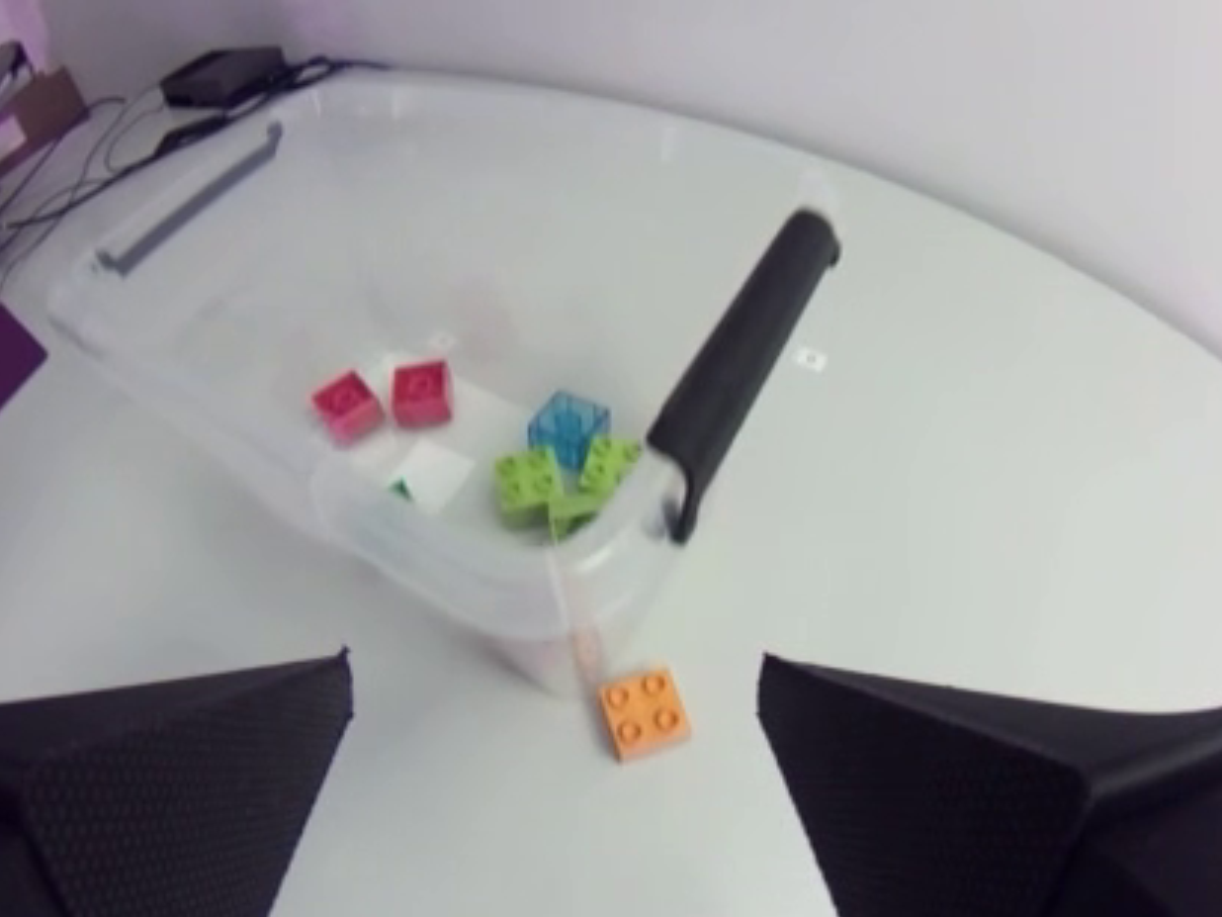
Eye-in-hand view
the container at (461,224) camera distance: 32.0 cm
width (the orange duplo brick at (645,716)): 3.1 cm
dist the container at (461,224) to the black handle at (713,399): 22.7 cm
